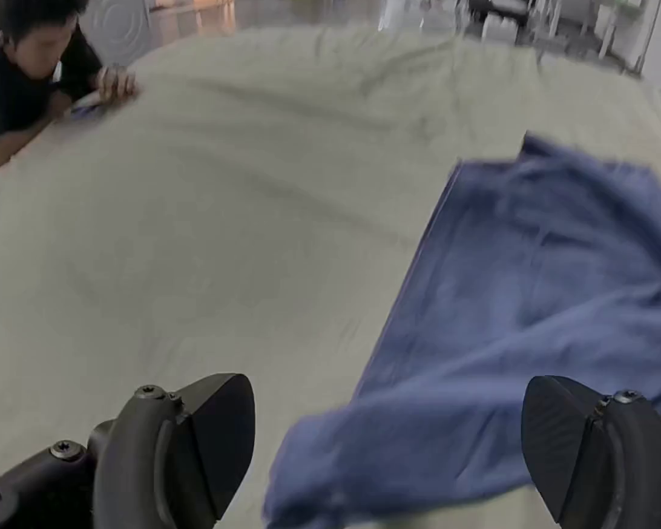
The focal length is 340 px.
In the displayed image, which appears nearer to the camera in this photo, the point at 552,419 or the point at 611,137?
the point at 552,419

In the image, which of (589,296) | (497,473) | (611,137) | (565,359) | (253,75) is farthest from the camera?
(253,75)

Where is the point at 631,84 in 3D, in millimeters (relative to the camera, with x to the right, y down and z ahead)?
(780, -462, 575)

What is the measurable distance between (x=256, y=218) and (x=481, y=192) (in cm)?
20.4

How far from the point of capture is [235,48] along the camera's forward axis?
723 millimetres

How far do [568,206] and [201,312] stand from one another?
0.329 m

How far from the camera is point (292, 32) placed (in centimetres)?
77.9

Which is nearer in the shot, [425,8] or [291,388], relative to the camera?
[291,388]

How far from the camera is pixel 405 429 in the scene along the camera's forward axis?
6.75 inches

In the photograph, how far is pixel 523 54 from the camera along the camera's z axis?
652mm

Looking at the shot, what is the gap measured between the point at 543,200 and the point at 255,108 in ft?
1.304

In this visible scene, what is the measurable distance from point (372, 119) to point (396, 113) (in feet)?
0.124

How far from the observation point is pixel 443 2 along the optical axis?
379.2 centimetres

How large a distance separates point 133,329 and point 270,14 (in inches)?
190.11

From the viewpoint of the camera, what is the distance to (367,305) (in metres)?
0.242

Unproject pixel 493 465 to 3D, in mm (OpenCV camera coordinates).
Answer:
(84, 115, 158)

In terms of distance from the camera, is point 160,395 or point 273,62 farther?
point 273,62

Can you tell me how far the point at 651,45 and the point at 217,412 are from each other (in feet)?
12.796

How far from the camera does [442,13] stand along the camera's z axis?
342.2 cm

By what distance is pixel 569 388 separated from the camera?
77mm

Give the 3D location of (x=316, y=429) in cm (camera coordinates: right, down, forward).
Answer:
(-1.0, 9.3, 18.4)

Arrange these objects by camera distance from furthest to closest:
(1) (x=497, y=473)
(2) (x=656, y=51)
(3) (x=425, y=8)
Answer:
(3) (x=425, y=8) > (2) (x=656, y=51) > (1) (x=497, y=473)

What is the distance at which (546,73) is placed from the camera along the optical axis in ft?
1.837
